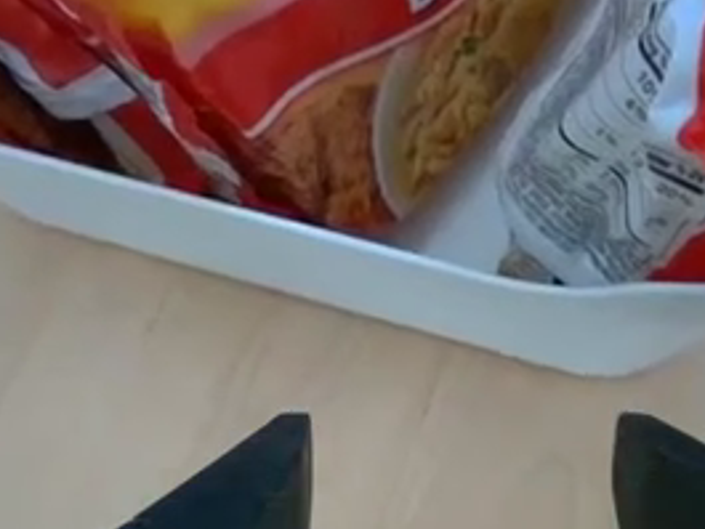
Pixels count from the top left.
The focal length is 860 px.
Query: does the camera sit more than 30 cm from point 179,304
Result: no
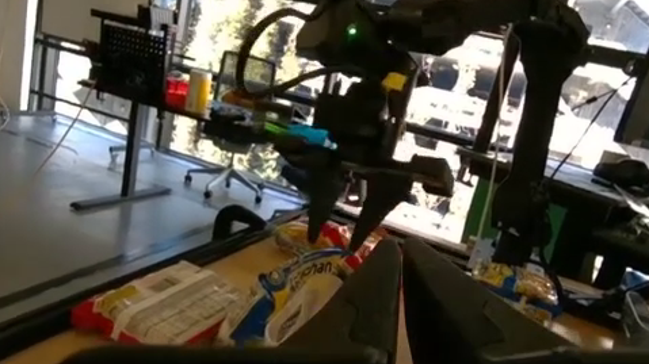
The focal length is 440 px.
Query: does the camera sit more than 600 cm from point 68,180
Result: no
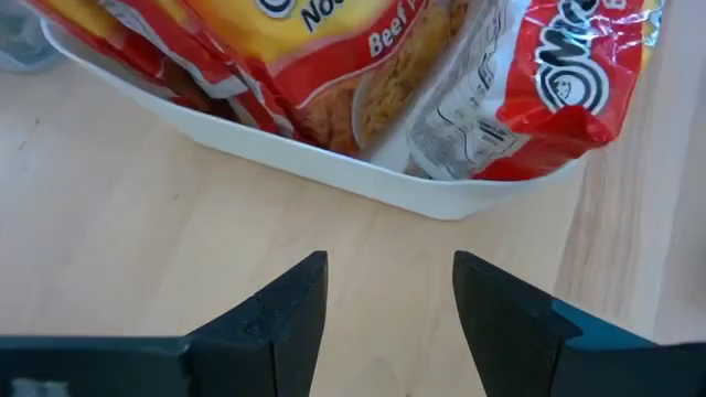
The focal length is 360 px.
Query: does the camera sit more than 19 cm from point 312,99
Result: no
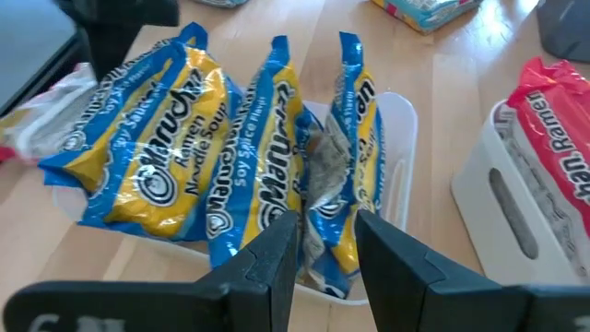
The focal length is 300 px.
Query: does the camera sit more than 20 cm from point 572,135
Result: no
